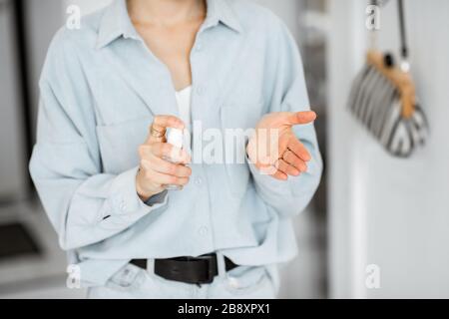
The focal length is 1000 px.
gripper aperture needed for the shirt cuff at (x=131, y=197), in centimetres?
8.8
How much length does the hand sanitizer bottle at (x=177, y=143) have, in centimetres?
9.6
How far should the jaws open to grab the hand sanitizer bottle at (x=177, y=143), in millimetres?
32
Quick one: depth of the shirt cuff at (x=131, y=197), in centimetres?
166.4
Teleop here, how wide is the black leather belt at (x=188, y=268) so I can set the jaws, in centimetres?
4.5
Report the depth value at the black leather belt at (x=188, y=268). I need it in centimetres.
179.5
